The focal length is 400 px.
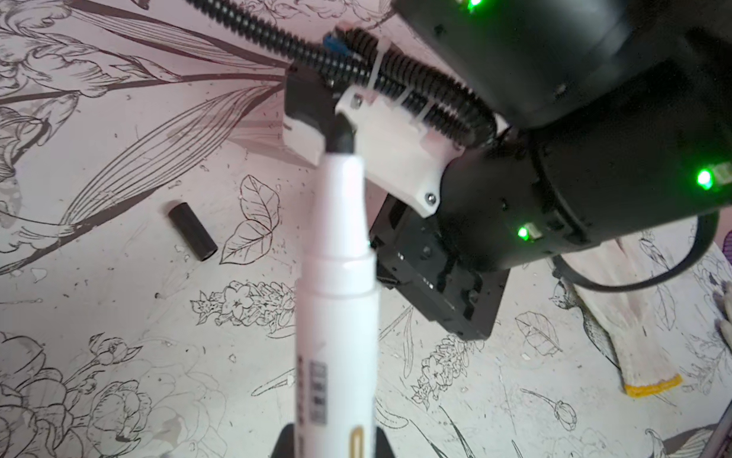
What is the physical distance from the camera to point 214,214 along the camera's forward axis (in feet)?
0.837

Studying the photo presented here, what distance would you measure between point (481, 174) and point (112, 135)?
0.737ft

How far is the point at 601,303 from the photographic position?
1.273 ft

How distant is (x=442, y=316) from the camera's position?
0.195 meters

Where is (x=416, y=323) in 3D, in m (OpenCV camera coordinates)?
(0.034, 0.064, 0.297)

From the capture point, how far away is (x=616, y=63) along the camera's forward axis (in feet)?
0.381

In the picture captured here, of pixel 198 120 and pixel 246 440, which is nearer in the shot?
pixel 246 440

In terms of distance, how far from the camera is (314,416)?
0.060 meters

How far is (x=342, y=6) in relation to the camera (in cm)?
40.3

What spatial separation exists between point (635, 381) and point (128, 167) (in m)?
0.434

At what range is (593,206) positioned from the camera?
0.484 ft

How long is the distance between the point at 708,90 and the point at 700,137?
12 mm

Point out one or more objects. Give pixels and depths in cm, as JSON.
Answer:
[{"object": "table", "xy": [93, 367], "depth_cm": 19.4}, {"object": "held pen", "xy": [336, 306], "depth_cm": 5.7}]

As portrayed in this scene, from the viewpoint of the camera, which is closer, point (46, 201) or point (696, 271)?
point (46, 201)

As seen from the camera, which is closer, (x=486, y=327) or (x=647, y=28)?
(x=647, y=28)

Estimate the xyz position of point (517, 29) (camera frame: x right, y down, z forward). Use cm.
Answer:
(4.1, -5.2, 11.4)

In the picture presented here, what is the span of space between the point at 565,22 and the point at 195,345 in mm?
219

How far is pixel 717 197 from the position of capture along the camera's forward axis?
12.9cm
